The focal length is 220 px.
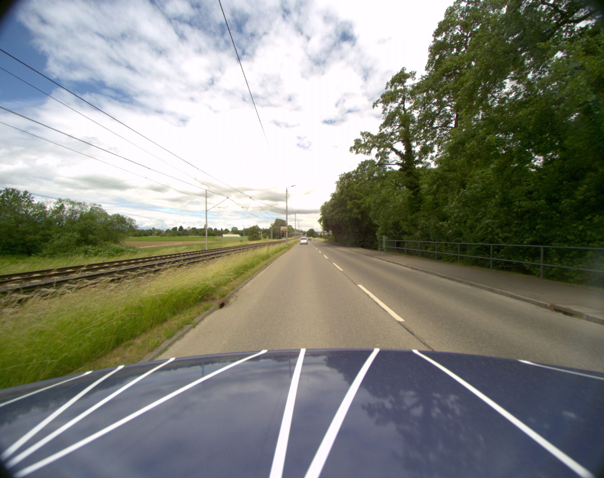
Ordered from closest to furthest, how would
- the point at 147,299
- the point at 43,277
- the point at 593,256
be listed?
the point at 147,299 → the point at 593,256 → the point at 43,277

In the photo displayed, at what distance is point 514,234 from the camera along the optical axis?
913 centimetres

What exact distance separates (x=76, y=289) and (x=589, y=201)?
654 inches

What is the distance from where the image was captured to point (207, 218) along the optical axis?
3111cm

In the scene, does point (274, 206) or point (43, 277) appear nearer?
point (43, 277)

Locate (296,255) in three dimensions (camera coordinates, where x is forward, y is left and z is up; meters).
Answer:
(19.36, 0.50, -1.49)

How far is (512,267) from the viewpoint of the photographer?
9.09m

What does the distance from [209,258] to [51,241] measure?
29.8 m

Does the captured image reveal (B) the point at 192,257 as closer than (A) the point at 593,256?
No

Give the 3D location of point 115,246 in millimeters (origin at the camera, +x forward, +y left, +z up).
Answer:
(34385, 29098, -1223)

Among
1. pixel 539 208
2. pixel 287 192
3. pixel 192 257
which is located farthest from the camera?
pixel 287 192

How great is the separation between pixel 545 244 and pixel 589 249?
63.0 inches

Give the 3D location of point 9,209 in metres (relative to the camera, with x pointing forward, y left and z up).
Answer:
(29.16, 38.64, 3.94)

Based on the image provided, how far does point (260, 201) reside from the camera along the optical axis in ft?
102

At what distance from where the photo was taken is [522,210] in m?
7.76

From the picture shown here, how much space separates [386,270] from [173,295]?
32.7 ft

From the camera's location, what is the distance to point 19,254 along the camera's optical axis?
30.3 meters

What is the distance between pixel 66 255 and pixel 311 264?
37.5m

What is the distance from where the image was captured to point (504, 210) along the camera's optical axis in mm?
8500

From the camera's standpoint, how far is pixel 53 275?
32.9ft

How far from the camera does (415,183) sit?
17.7m

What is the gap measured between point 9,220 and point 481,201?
5089 cm

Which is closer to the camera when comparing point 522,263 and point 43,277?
point 522,263
